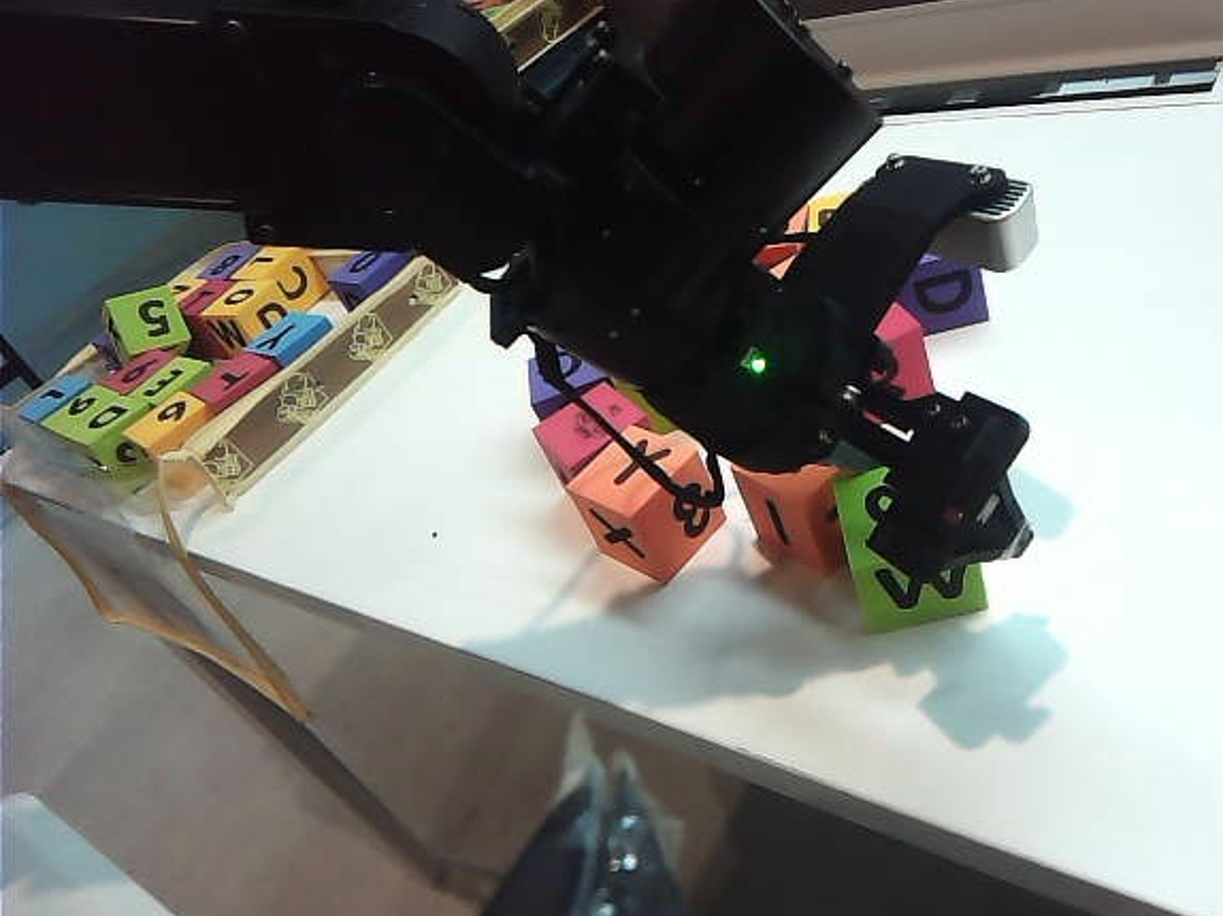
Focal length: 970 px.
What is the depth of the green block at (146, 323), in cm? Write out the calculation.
Actual span ≈ 4.9 cm
Edges: (138, 293), (152, 347)
Span in the image = sqrt((152 - 138)^2 + (347 - 293)^2) = 56 px
Depth = focal length * actual span / span in the image = 970 * 4.9 / 56 = 84.9 cm
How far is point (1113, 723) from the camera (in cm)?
35.7
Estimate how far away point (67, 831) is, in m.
0.492
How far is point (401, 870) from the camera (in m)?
1.252
